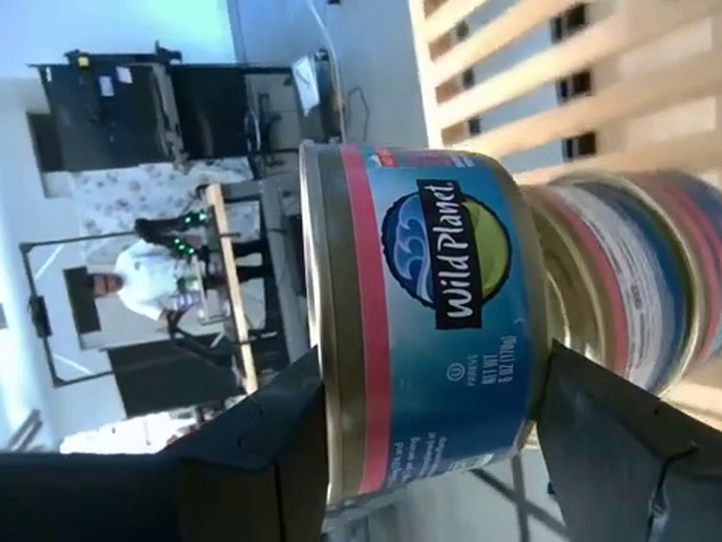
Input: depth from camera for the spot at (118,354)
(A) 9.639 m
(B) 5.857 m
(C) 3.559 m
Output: (C)
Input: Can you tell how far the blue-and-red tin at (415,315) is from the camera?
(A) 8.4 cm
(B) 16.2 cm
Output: (A)
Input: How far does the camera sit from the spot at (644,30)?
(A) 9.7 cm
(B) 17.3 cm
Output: (B)
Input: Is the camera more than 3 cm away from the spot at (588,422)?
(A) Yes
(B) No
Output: (A)
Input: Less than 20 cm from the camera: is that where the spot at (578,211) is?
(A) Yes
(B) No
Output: (A)
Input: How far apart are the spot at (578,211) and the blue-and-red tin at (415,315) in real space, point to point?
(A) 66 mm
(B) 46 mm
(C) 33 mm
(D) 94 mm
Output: (A)
